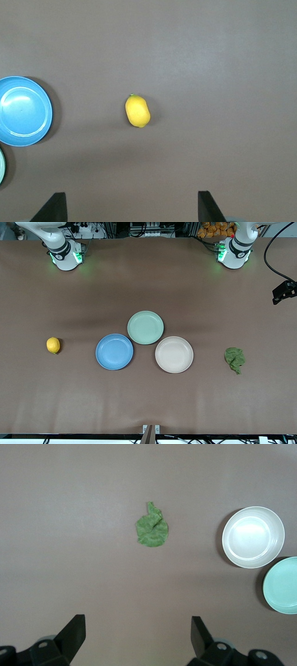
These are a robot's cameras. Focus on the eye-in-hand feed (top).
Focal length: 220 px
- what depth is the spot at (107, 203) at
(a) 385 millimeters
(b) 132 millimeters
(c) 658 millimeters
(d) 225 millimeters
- (c)
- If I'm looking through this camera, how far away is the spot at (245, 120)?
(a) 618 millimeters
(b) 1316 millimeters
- (a)
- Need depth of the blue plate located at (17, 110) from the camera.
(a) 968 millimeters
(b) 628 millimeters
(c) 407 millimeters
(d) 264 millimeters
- (b)
